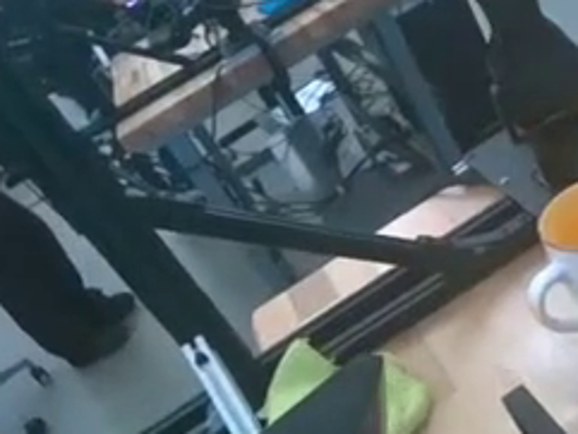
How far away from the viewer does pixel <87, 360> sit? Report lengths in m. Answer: 3.192 m.
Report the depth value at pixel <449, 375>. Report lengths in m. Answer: 0.622 m.
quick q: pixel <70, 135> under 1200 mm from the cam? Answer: Yes.
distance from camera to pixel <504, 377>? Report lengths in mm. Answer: 585 mm.
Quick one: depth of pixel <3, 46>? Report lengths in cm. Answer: 57.1 cm.
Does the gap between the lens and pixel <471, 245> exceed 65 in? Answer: No.
